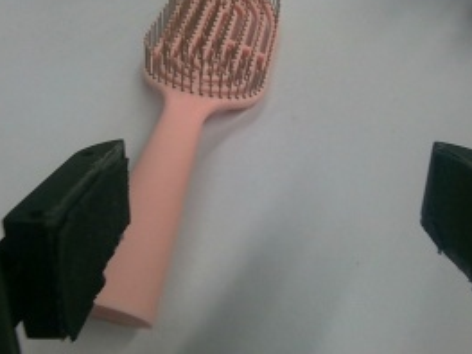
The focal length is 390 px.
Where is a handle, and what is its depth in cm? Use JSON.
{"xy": [126, 300], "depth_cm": 13.0}
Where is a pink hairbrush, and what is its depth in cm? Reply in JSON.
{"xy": [212, 35], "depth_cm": 24.2}
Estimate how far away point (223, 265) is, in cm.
16.9
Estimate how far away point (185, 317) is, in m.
0.15
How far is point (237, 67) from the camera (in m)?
0.23
